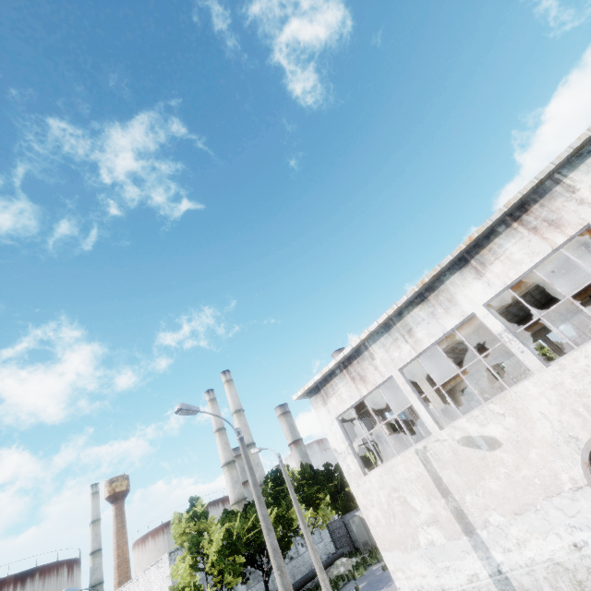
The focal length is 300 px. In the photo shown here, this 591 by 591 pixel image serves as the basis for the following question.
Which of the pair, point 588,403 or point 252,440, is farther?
point 252,440

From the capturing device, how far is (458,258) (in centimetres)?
1136

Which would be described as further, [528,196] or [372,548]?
[372,548]

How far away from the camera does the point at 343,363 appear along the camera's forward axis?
47.2 ft

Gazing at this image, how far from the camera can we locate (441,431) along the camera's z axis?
10906 millimetres

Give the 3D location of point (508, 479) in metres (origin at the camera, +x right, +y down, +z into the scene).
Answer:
(6.74, 5.83, 9.36)

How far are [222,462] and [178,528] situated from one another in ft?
110

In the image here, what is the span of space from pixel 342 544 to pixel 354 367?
3717 centimetres

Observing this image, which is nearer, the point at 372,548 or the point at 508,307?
the point at 508,307

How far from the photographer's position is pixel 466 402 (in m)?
26.3

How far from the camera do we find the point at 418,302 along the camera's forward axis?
40.2 ft

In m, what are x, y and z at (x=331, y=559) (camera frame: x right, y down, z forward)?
(3.86, 27.88, 31.25)

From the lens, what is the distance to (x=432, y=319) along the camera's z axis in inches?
463

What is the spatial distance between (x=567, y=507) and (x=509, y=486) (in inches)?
53.2

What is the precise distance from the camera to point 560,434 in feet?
28.5

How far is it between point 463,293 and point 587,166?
517 centimetres

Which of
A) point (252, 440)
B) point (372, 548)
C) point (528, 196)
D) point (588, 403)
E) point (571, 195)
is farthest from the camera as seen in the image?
point (252, 440)

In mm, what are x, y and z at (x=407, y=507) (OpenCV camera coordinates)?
(4304, 8130, 11336)

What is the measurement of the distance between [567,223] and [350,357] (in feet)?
30.5

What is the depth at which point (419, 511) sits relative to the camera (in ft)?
36.2

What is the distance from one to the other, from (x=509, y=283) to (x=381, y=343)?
5.24m

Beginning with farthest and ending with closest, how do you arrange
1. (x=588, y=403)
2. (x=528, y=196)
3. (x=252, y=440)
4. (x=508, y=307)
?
(x=252, y=440) → (x=508, y=307) → (x=528, y=196) → (x=588, y=403)

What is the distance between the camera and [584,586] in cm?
791
